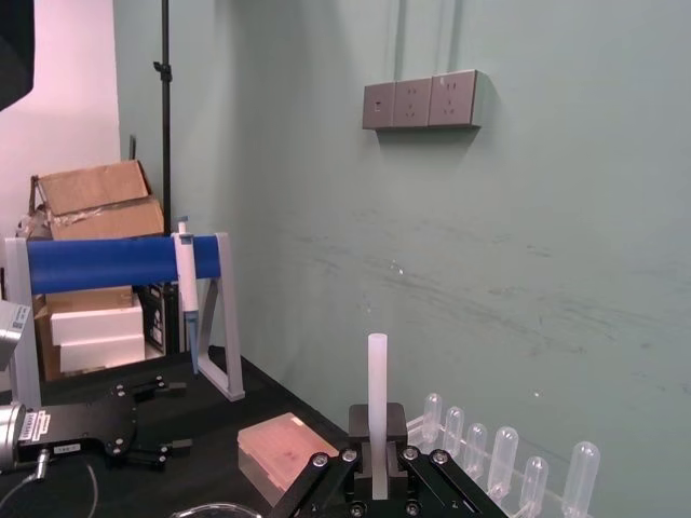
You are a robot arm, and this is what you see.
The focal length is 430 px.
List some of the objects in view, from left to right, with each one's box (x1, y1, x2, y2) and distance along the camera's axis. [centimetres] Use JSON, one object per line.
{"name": "brown cardboard box", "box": [38, 161, 163, 241], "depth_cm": 167.8}
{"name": "brown cardboard box", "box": [45, 286, 133, 314], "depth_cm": 171.6}
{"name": "white box", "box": [51, 297, 144, 345], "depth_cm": 164.3}
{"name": "white box", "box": [60, 332, 146, 372], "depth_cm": 168.1}
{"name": "black metal pole", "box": [153, 0, 172, 235], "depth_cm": 103.9}
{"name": "grey wall socket", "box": [363, 82, 395, 130], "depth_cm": 85.3}
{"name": "grey wall socket", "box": [393, 78, 432, 127], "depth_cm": 78.6}
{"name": "clear plastic test tube", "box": [422, 393, 443, 444], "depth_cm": 35.3}
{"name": "grey wall socket", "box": [429, 70, 478, 126], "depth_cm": 71.8}
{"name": "clear plastic test tube", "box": [443, 407, 464, 458], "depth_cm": 32.8}
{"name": "clear plastic test tube", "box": [462, 423, 488, 480], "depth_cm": 30.8}
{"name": "clear plastic test tube", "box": [487, 426, 519, 503], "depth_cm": 29.4}
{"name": "clear plastic test tube", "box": [519, 456, 548, 518], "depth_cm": 27.2}
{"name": "clear plastic test tube", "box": [561, 441, 600, 518], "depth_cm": 25.8}

